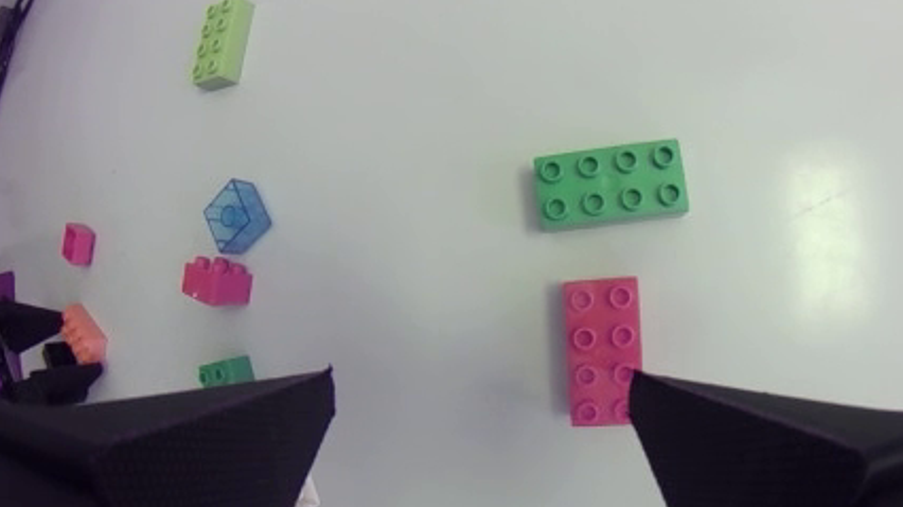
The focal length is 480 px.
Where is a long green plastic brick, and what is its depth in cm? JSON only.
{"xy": [613, 185], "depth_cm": 19.4}
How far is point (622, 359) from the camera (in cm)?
19.1
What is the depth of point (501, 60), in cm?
22.8
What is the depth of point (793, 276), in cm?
18.8
